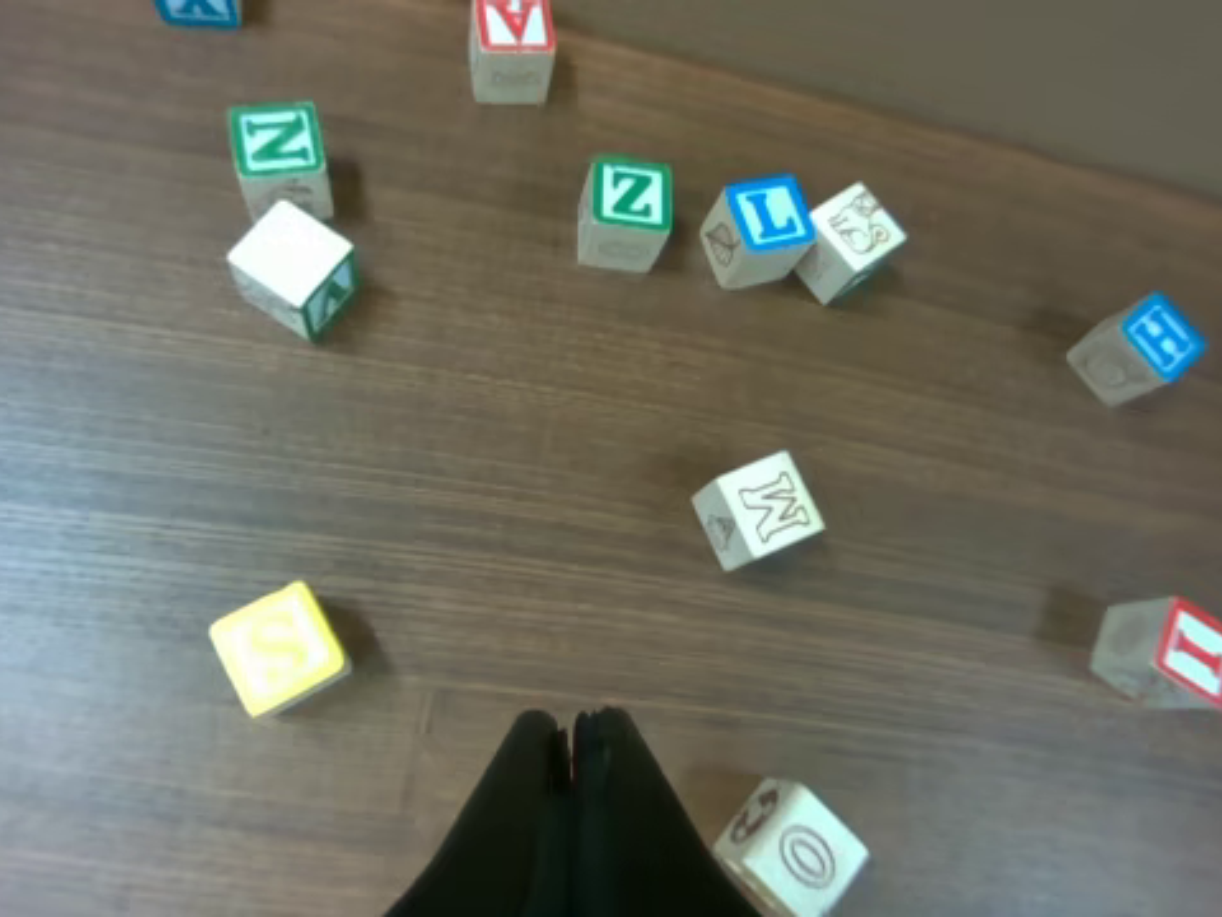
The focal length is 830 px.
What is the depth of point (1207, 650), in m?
0.290
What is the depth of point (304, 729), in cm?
26.1
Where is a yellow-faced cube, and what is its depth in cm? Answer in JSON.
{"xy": [276, 645], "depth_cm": 23.9}
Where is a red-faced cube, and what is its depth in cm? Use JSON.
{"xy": [1169, 653], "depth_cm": 28.8}
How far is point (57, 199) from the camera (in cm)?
29.9
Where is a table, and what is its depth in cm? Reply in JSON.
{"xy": [19, 510], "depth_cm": 26.6}
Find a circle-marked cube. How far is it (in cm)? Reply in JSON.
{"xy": [787, 844], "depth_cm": 24.7}
